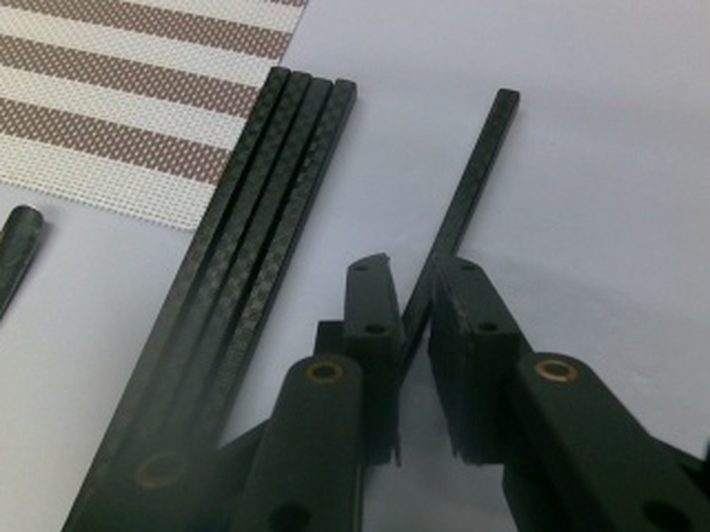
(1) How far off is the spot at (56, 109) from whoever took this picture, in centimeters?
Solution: I'd estimate 14.3cm.
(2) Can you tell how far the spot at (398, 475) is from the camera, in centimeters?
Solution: It's 10.1cm away.
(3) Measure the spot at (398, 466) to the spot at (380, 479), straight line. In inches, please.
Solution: Roughly 0.2in.
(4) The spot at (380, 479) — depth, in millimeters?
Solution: 101mm or so.
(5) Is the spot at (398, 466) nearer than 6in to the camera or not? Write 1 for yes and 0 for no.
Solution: 1
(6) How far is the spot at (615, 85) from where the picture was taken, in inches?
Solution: Roughly 5.4in.
